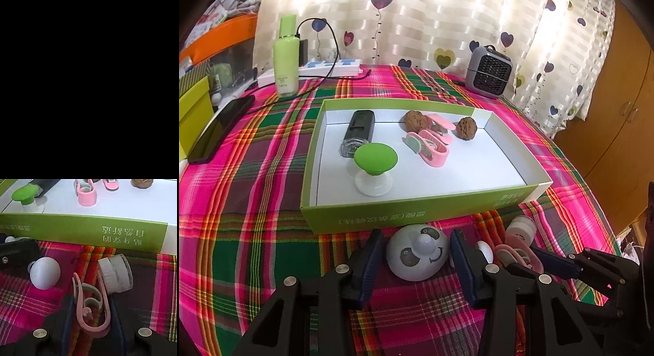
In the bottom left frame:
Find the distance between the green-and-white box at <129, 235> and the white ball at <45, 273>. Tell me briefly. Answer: I get 7.2 centimetres.
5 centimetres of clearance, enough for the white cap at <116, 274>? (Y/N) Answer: Y
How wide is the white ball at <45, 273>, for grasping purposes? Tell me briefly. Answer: I'd say 2.5 centimetres.
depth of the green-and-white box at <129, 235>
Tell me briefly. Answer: The depth is 14.1 centimetres.
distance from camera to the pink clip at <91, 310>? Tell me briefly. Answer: Looks like 11.4 centimetres.
